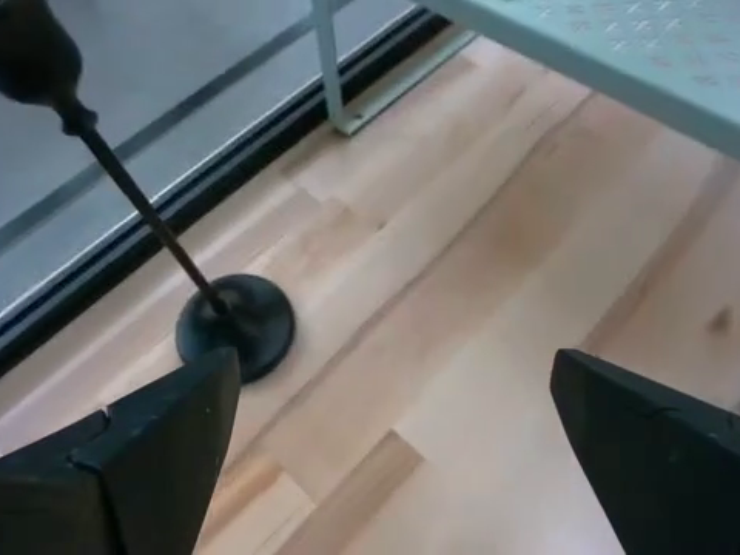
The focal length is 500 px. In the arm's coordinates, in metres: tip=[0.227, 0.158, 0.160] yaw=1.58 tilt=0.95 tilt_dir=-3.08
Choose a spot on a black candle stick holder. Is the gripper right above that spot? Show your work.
Black candle stick holder: pixel (6, 31)
Going straight down, the gripper lands at: (398, 502)
Error right in the image: about -0.089 m
Error up in the image: about 0.068 m
Image right, in the arm's axes = (cos(yaw), sin(yaw)) = (cos(1.58), sin(1.58)) = (-0.009, 1.000)
Image up, in the arm's axes = (-sin(yaw), cos(yaw)) = (-1.000, -0.009)
Move = error right * image right + error up * image up = -0.089 * (-0.009, 1.000) + 0.068 * (-1.000, -0.009) = (-0.067, -0.090) m
Goal = tip + move = (0.227, 0.158) + (-0.067, -0.090) = (0.160, 0.068) m
Distance to move = sqrt((-0.067)^2 + (-0.090)^2) = 0.112 m
Lined up (within 0.02 m)? 0.112 >= 0.02, so no
